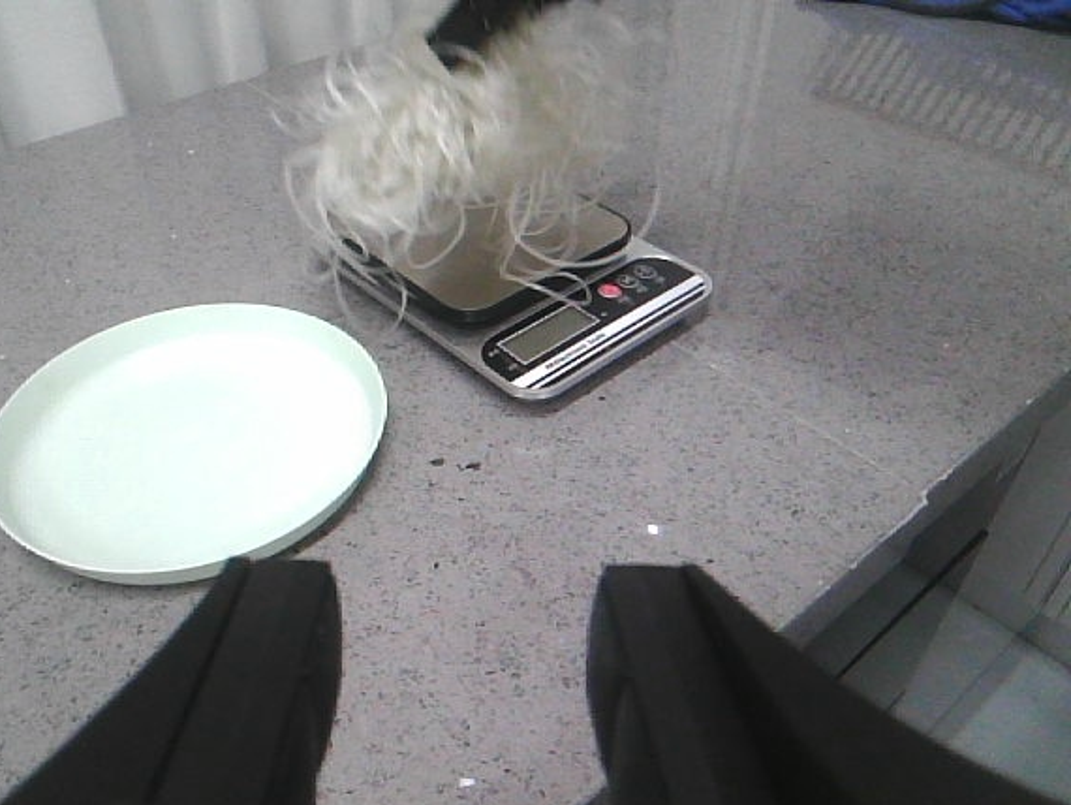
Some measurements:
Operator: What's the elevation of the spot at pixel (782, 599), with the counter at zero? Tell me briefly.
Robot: Its height is 0.0 cm.
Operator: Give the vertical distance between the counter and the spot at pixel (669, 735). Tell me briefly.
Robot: Its height is 22.5 cm.
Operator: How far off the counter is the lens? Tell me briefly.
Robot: The camera is at 30.5 cm.
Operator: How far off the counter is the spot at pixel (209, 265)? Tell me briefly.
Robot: It's 0.0 cm up.
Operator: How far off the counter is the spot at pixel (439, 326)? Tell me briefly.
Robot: Its height is 2.3 cm.
